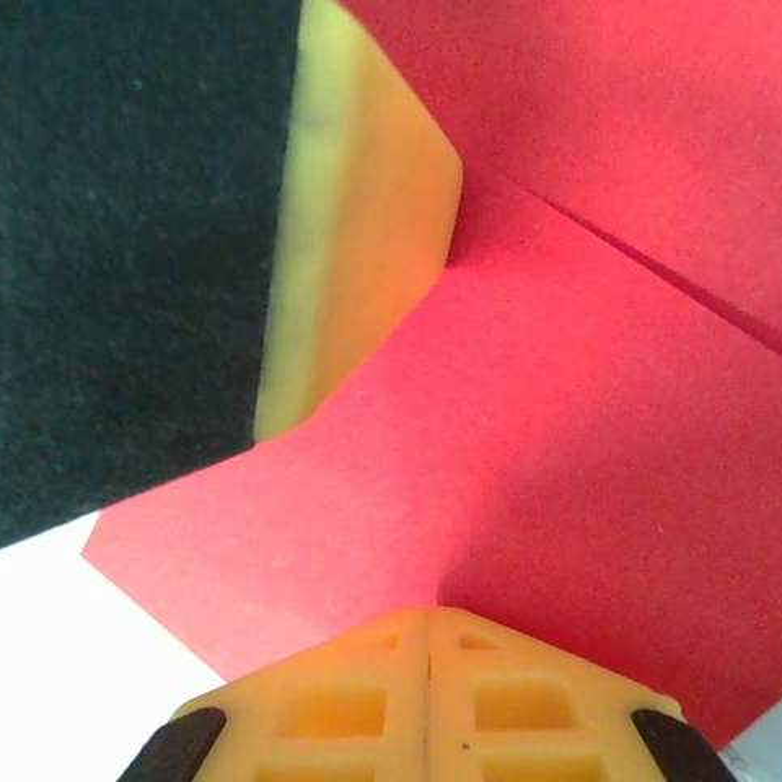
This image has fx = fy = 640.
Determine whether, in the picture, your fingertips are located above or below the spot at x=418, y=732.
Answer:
above
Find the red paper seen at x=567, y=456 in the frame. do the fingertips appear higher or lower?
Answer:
lower
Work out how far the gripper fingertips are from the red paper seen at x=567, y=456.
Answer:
0.034 m
